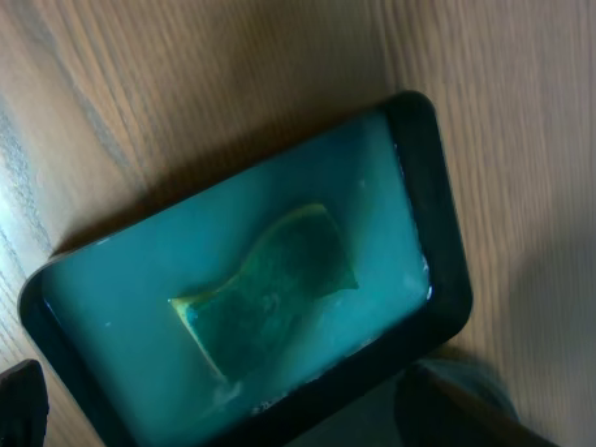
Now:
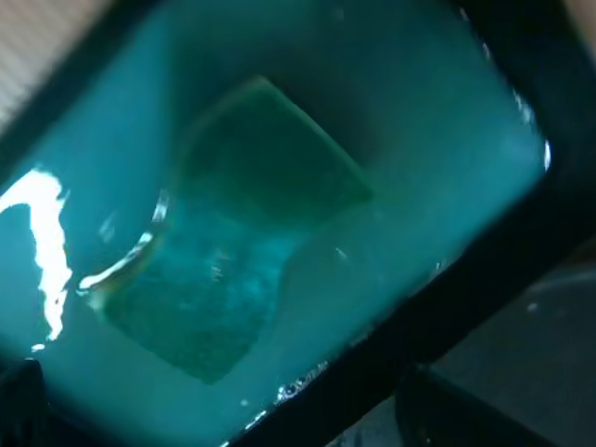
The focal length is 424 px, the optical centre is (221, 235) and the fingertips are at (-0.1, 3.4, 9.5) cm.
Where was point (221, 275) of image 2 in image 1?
[269, 310]
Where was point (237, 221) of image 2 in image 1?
[292, 279]
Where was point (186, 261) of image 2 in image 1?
[251, 296]
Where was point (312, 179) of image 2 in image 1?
[331, 267]
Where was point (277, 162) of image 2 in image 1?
[317, 252]
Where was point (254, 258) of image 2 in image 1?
[286, 305]
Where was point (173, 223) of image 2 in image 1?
[250, 271]
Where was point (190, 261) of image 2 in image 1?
[254, 296]
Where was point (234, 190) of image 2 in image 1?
[295, 262]
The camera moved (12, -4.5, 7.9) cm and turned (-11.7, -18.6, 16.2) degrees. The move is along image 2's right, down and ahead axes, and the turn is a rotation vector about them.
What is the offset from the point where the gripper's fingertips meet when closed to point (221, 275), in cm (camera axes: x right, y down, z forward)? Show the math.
Same point in image 1: (269, 310)
Lens distortion: small
Without the rotation = (269, 310) rotated by (11.7, 18.6, -16.2) degrees = (425, 188)
Shift in x = 425 - 221 = 204 px
Pixels from centre = 425 - 221 = 204 px
Depth = (focal length * move right - pixels from centre * move ahead) / shift = (424 * 12 - 204 * 7.9) / 204 = (5088 - 1611.6) / 204 = 3476.4 / 204 = 17.0 cm
Right of the camera = (x - centre x) * depth / focal length = (221 - 221) * 17.0 / 424 = 0.0 cm
Down from the camera = (y - centre y) * depth / focal length = (275 - 235) * 17.0 / 424 = 1.6 cm
From the fingertips = (right, down, depth) - fingertips = (0.0, 1.6, 17.0) - (-0.1, 3.4, 9.5) = (0.1, -1.8, 7.5) cm
Between the fingers? no
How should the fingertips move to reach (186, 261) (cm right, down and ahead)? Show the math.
Same point in image 1: (251, 296)
Lens distortion: small
Without the rotation = (251, 296) rotated by (11.7, 18.6, -16.2) degrees = (401, 179)
Shift in x = 401 - 186 = 215 px
Pixels from centre = 401 - 221 = 180 px
Depth = (focal length * move right - pixels from centre * move ahead) / shift = (424 * 12 - 180 * 7.9) / 215 = (5088 - 1422) / 215 = 3666 / 215 = 17.1 cm
Right of the camera = (x - centre x) * depth / focal length = (186 - 221) * 17.1 / 424 = -1.4 cm
Down from the camera = (y - centre y) * depth / focal length = (261 - 235) * 17.1 / 424 = 1.0 cm
From the fingertips = (right, down, depth) - fingertips = (-1.4, 1.0, 17.1) - (-0.1, 3.4, 9.5) = (-1.3, -2.4, 7.6) cm
Between the fingers? no
